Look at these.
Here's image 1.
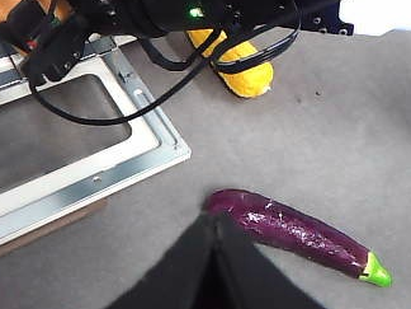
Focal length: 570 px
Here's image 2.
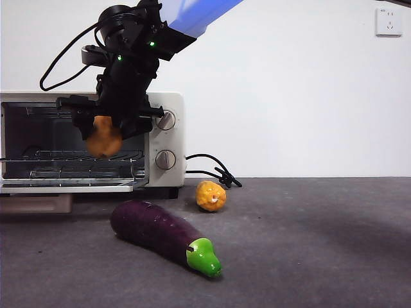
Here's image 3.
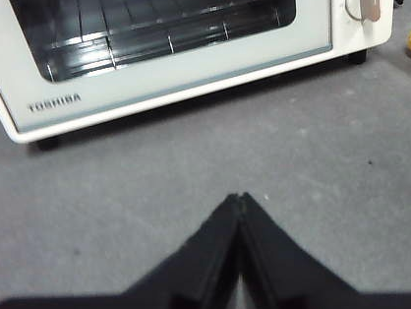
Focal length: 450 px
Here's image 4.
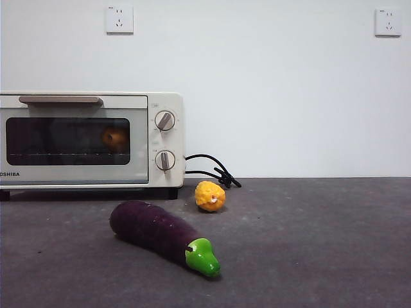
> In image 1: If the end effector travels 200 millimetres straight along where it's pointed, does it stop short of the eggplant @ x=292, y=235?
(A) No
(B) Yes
B
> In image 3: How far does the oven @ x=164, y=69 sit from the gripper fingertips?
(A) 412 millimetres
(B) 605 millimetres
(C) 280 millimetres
C
